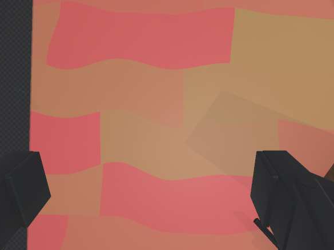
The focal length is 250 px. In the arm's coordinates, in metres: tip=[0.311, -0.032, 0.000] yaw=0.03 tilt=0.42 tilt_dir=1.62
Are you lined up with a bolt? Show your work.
Bolt: pixel (269, 236)
Spot straight below the gripper: (161, 159)
Error right in the picture ≈ 0.068 m
Error up in the picture ≈ -0.047 m
Picture right, in the arm's axes = (cos(yaw), sin(yaw)) = (cos(0.03), sin(0.03)) = (1.000, 0.030)
Picture up, in the arm's axes = (-sin(yaw), cos(yaw)) = (-0.030, 1.000)
Move = error right * picture right + error up * picture up = 0.068 * (1.000, 0.030) + (-0.047) * (-0.030, 1.000) = (0.069, -0.045) m
Target = tip + move = (0.311, -0.032) + (0.069, -0.045) = (0.380, -0.077) m
Length of the move = sqrt(0.069^2 + (-0.045)^2) = 0.082 m
Lined up (within 0.02 m)? 0.082 >= 0.02, so no
